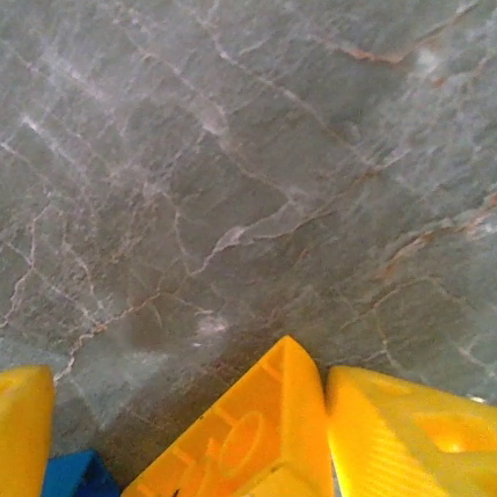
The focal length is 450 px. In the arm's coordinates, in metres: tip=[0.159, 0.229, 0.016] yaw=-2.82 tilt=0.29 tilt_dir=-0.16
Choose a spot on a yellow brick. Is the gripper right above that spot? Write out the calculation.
Yellow brick: at (255, 436)
Going straight down, the gripper lands at: (196, 375)
Gap right in the picture: about 0.015 m
Gap up in the picture: about 0.006 m, after correcting for the viewing angle (in raw pixels, the point is below the landing spot)
Picture right, in the arm's axes = (cos(yaw), sin(yaw)) = (cos(-2.82), sin(-2.82)) = (-0.949, -0.316)
Picture up, in the arm's axes = (-sin(yaw), cos(yaw)) = (0.316, -0.949)
Move = gap right * picture right + gap up * picture up = 0.015 * (-0.949, -0.316) + 0.006 * (0.316, -0.949) = (-0.012, -0.010) m
Goal = tip + move = (0.159, 0.229) + (-0.012, -0.010) = (0.147, 0.219) m
Distance to move = sqrt((-0.012)^2 + (-0.010)^2) = 0.016 m
Lined up (within 0.02 m)? 0.016 < 0.02, so yes
